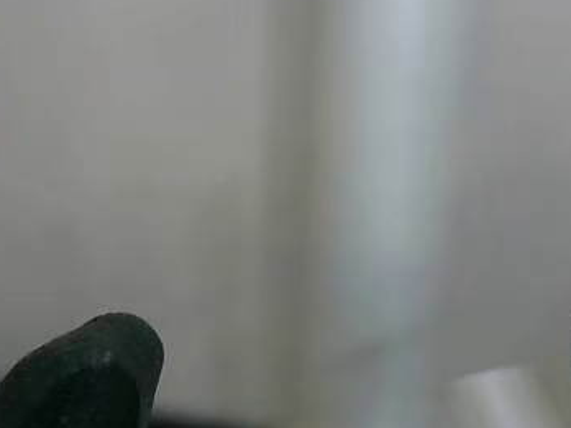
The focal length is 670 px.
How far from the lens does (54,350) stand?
0.083m

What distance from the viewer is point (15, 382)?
3.03 inches

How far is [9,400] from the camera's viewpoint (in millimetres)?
73

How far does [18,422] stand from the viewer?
6.9cm

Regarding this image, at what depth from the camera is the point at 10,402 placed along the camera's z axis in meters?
0.072

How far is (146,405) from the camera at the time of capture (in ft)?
0.301

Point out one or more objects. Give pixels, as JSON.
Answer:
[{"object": "upright leg", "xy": [361, 266]}]

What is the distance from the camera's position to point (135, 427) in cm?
8.6
